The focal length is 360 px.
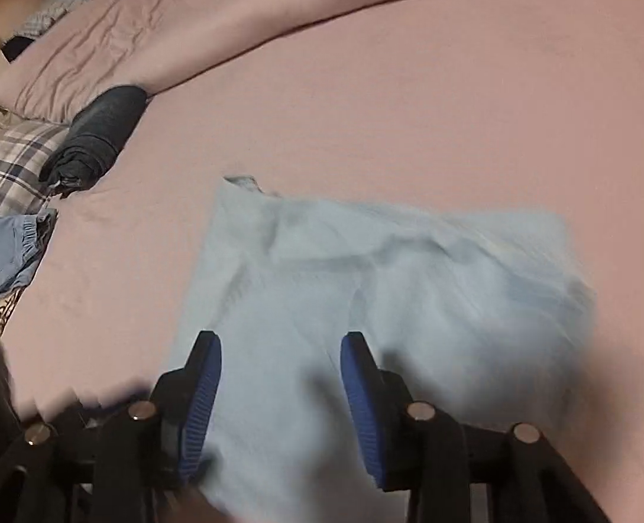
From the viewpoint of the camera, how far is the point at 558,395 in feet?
0.395

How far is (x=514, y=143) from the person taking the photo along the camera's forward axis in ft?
0.618

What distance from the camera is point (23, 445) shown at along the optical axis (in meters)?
0.055

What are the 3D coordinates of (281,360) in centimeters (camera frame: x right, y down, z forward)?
(-2.1, 5.3, 18.8)

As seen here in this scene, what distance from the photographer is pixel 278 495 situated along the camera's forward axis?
149 mm

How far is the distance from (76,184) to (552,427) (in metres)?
0.618

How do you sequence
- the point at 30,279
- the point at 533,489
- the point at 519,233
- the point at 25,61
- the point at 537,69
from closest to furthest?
the point at 533,489 < the point at 519,233 < the point at 537,69 < the point at 30,279 < the point at 25,61

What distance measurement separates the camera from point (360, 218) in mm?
212

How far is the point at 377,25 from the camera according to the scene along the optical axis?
0.328 meters

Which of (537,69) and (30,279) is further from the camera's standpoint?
(30,279)

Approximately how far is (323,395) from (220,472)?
73 mm

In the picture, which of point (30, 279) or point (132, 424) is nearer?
point (132, 424)

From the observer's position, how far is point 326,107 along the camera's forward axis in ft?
0.928

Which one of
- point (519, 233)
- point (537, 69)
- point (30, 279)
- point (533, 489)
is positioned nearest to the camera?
point (533, 489)

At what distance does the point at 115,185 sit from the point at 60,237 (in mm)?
130

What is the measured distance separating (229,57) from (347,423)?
48.9 centimetres

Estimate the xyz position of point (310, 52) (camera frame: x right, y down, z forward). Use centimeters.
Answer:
(-0.8, -23.0, 35.4)

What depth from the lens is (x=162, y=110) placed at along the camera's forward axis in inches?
18.60

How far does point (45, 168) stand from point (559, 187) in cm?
67.4

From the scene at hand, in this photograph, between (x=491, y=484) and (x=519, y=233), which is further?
(x=519, y=233)

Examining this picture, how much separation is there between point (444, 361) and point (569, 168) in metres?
0.128

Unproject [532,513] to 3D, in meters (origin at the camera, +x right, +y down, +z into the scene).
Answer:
(0.041, 0.047, 0.048)

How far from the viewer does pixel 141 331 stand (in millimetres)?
247
